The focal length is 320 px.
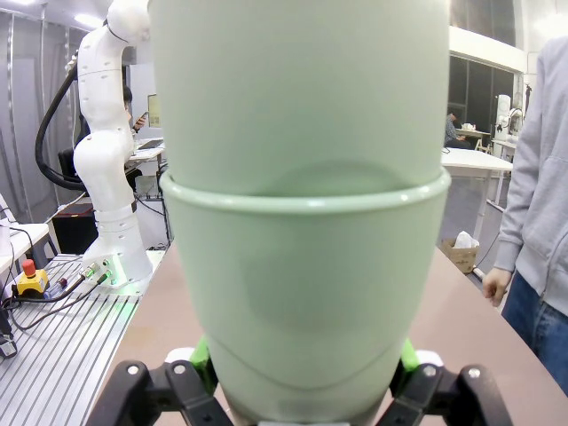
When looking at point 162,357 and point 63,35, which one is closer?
point 162,357

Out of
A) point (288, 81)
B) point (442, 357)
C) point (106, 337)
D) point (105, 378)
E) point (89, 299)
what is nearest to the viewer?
point (288, 81)

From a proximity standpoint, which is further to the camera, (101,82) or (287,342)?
(101,82)

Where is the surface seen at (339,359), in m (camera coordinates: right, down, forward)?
(0.014, 0.033, 0.071)

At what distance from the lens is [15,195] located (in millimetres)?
2920

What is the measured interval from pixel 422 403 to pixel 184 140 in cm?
9.0

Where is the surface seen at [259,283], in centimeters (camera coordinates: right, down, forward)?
(-0.5, 1.2, 6.2)

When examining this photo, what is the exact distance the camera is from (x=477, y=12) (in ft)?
14.574

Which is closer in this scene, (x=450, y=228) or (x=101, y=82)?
(x=101, y=82)

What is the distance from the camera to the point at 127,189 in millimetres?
735

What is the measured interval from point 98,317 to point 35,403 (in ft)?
0.927

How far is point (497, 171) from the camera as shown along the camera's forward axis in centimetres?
178.2

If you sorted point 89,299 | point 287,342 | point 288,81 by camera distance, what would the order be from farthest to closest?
point 89,299 > point 287,342 > point 288,81

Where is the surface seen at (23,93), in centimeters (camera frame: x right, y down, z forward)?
(-322.2, -159.9, 278.7)

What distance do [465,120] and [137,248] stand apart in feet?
22.298

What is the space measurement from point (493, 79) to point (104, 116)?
23.750ft

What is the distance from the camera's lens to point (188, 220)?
0.065 m

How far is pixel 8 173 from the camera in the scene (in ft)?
8.994

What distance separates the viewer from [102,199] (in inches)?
26.98

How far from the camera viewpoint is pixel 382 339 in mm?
73

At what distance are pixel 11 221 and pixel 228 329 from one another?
123.7cm

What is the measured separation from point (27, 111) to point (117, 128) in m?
3.818

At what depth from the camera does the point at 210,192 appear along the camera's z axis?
0.060 meters
